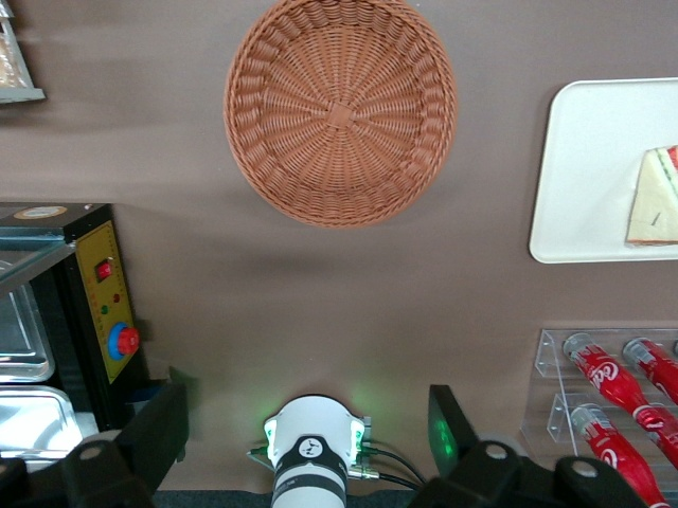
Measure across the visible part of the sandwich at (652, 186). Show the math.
True span ≈ 13.5 cm
Edge pixels: (652, 149), (652, 243)
Apparent span = 243 - 149 = 94 px
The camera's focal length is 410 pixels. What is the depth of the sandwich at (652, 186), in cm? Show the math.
Distance from the camera = focal length × true span / apparent span = 410 × 13.5 / 94 = 58.9 cm
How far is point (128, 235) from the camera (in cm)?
63.5
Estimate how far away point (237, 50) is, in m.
0.49
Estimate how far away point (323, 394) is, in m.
0.76
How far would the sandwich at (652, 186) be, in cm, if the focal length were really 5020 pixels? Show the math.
Distance from the camera = focal length × true span / apparent span = 5020 × 13.5 / 94 = 721.0 cm
